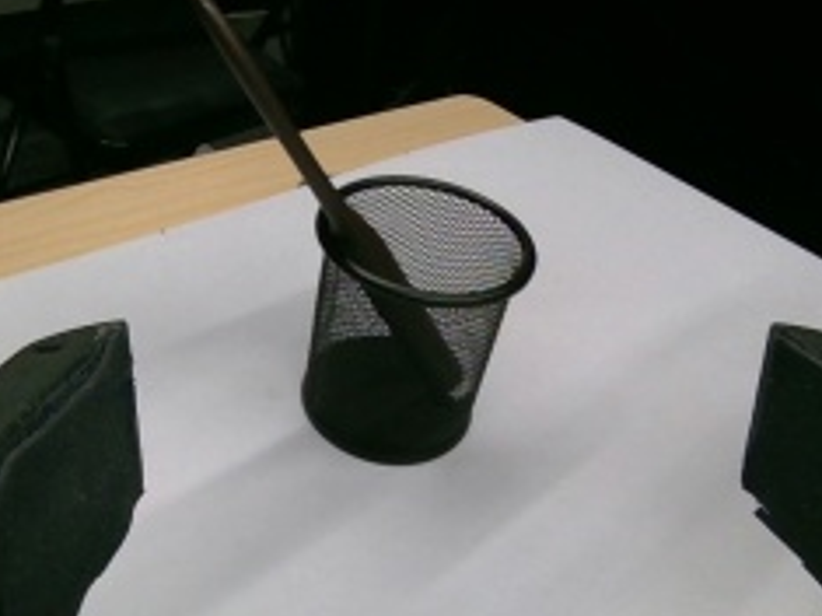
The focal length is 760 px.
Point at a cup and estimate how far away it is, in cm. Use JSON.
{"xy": [404, 323], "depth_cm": 28.9}
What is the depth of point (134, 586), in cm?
28.0
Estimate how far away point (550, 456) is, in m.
0.366
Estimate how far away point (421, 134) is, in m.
0.640
